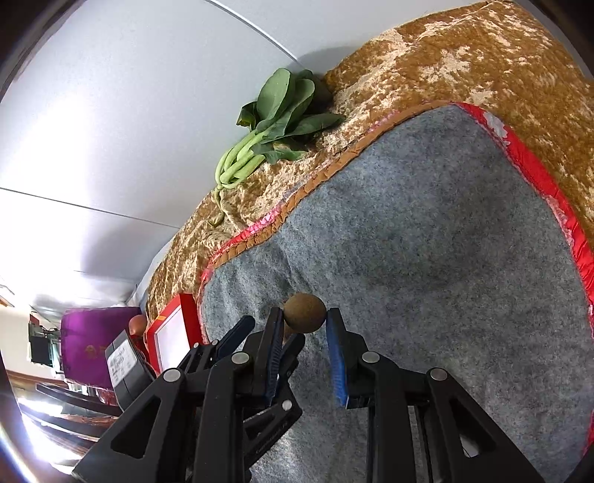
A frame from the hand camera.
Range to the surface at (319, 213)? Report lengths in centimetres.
18.3 centimetres
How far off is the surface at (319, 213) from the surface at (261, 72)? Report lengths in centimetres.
17.6 centimetres
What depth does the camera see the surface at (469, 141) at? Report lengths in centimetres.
10.7 centimetres
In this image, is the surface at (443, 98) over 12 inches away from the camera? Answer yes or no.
No
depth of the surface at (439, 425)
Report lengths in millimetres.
42 millimetres
